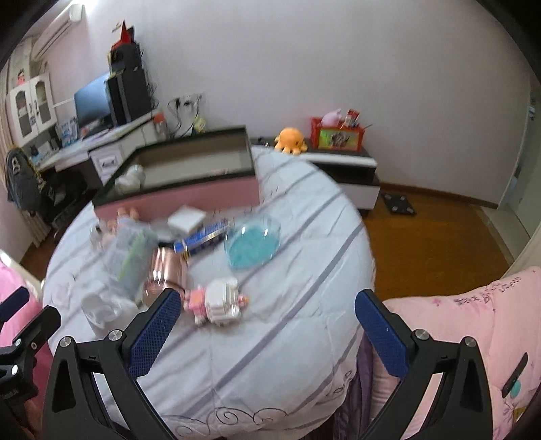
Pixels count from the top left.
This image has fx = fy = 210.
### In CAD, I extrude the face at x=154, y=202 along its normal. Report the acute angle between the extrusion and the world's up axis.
87°

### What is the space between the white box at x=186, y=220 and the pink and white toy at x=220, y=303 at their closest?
87mm

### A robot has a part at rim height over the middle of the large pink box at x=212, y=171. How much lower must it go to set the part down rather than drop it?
52mm

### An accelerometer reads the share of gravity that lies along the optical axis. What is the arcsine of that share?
41°

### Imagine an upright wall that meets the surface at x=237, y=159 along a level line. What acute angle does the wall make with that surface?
88°

